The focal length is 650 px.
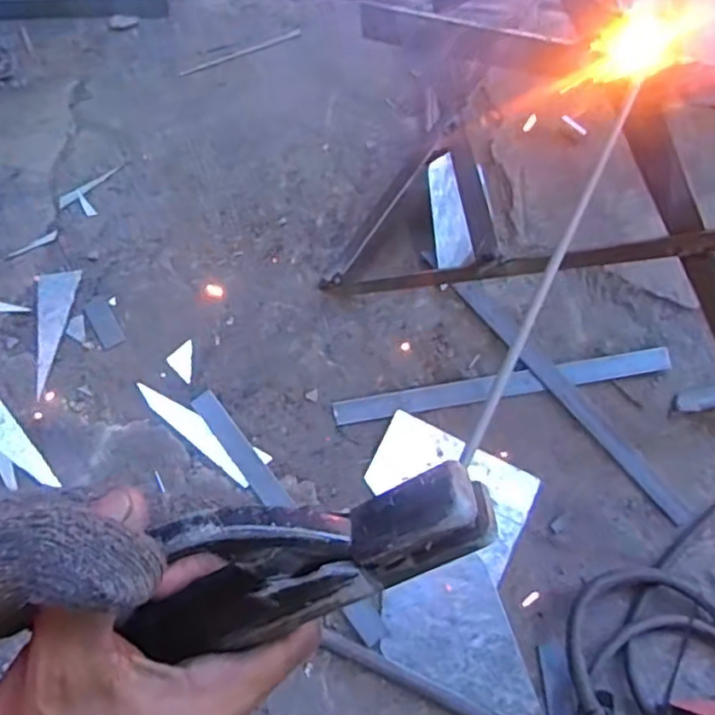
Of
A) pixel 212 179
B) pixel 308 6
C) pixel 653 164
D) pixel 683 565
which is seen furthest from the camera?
pixel 308 6

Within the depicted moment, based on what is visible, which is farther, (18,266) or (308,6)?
(308,6)

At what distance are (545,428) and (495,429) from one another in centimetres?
5.1

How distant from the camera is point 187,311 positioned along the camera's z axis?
27.64 inches

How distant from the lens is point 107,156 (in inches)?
30.38

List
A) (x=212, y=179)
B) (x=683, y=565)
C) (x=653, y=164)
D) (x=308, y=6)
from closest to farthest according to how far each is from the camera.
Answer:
(x=653, y=164) → (x=683, y=565) → (x=212, y=179) → (x=308, y=6)

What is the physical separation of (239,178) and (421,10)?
1.124 feet

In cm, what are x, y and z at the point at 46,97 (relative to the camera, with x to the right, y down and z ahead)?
(-38.6, -32.2, 80.8)

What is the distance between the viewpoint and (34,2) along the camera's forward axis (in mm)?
839

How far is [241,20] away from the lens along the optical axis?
86.2 cm

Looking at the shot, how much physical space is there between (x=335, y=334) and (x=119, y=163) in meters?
0.338

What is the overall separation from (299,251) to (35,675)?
1.866ft

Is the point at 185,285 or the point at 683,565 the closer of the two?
the point at 683,565

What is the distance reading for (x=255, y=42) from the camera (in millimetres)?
848

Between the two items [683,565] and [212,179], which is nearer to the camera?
[683,565]

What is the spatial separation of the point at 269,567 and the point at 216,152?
653 mm

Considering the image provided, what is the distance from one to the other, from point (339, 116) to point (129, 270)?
1.024ft

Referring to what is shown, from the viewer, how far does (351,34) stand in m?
0.846

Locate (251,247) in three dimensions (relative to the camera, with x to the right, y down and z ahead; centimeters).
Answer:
(-11.9, -12.4, 73.1)

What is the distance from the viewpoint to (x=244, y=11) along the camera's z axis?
2.837ft

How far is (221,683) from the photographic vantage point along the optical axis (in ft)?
0.756

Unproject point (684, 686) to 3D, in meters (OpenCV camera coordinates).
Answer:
(0.291, 0.293, 0.579)

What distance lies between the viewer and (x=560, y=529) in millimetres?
628
